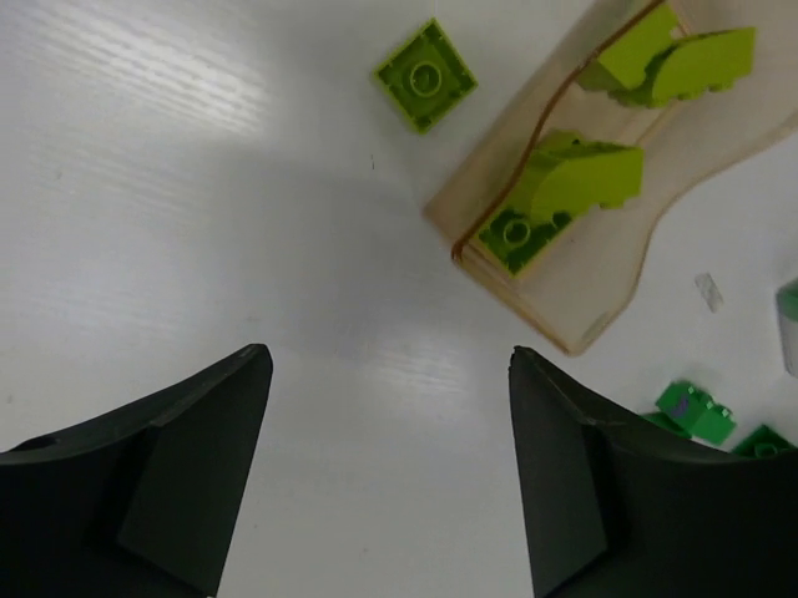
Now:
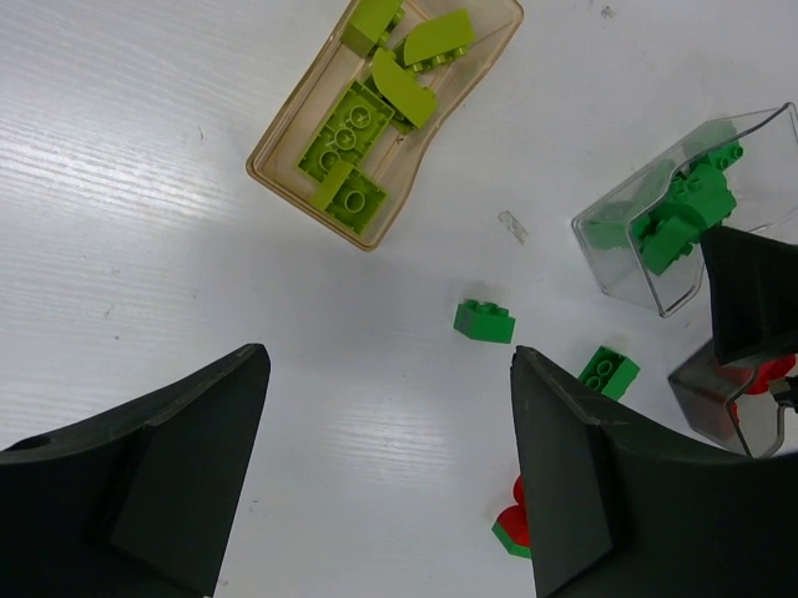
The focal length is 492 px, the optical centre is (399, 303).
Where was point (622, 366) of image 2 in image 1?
hidden
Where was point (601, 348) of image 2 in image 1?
[763, 426]
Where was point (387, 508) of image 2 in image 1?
[497, 566]
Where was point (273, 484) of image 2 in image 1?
[388, 539]
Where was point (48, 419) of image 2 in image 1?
hidden
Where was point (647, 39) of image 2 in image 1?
out of view
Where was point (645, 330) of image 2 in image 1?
out of view
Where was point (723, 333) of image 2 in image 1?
moved
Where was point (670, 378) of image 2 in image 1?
out of view
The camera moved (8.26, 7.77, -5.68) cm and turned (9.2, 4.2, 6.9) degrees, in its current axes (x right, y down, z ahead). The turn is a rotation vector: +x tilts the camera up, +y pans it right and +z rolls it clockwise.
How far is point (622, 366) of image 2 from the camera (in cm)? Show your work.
In image 1: hidden, so can't triangulate
Estimated depth ≈ 38.6 cm
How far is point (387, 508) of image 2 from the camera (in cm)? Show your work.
In image 1: (497, 566)
Lens distortion: small
Without the rotation = (497, 566) rotated by (-9.2, -4.2, -6.9) degrees = (507, 659)
Disparity in y = 659 - 508 = 151 px
Pixels from centre = 659 - 303 = 356 px
Depth = (focal length · move down - pixels from centre · move ahead) / disparity = (492 · 7.77 - 356 · (-5.68)) / 151 = (3822.84 - (-2022.08)) / 151 = 5844.92 / 151 = 38.7 cm
